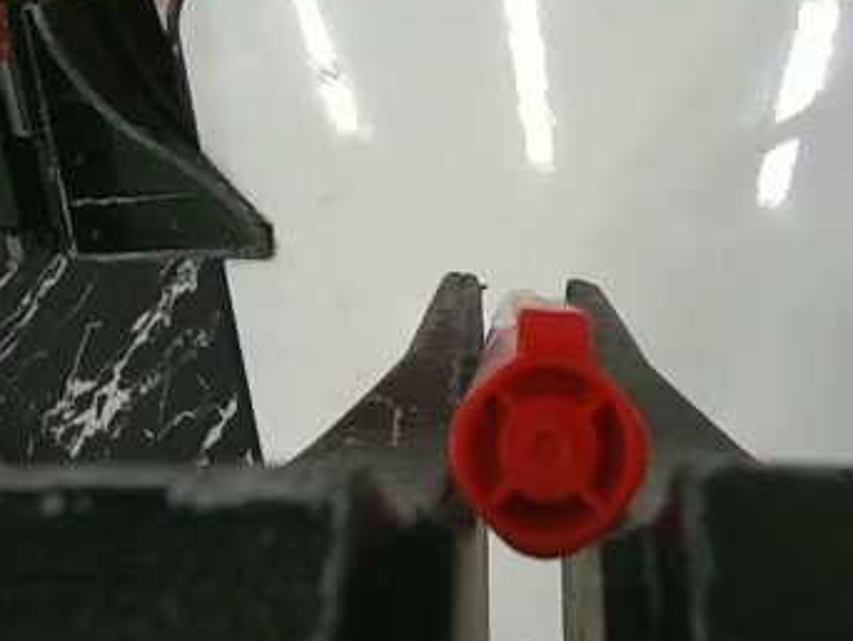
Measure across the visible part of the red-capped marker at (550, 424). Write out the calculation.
True size ≈ 1.3 cm
Opposite edges: (455, 475), (618, 389)
Apparent size = √((618 - 455)² + (475 - 389)²) = 184 px
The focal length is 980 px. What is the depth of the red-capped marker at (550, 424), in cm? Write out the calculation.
Distance = focal length × true size / apparent size = 980 × 1.3 / 184 = 6.9 cm
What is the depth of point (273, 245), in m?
0.359
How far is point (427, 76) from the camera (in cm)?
31.6
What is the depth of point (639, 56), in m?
0.284
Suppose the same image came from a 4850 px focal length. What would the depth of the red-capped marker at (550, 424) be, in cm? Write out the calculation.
Distance = focal length × true size / apparent size = 4850 × 1.3 / 184 = 34.3 cm
